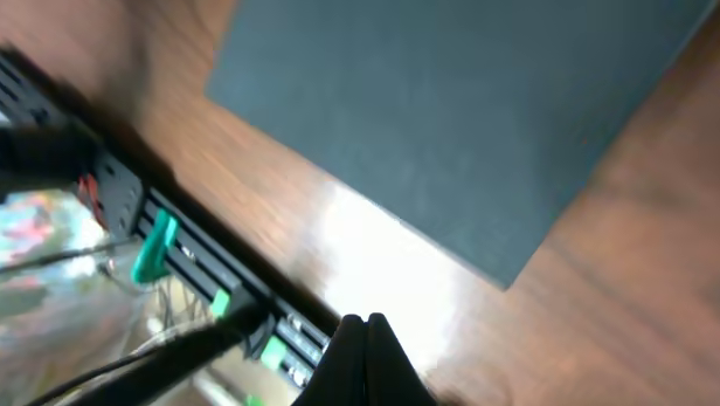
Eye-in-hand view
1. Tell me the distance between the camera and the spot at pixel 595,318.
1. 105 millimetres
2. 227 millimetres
2. 227 millimetres
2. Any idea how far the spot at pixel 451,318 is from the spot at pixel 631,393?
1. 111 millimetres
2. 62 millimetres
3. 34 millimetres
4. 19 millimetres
1. 111 millimetres
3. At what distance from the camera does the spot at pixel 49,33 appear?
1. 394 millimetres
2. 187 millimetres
1. 394 millimetres
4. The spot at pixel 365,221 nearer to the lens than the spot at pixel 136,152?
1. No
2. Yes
2. Yes
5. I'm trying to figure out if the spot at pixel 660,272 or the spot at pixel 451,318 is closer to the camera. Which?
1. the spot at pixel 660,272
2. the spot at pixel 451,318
1. the spot at pixel 660,272
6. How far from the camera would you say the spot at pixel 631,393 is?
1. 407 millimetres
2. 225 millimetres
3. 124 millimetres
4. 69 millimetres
2. 225 millimetres
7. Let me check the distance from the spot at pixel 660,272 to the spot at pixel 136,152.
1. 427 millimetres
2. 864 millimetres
1. 427 millimetres
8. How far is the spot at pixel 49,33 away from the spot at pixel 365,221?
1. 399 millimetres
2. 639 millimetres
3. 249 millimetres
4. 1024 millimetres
1. 399 millimetres
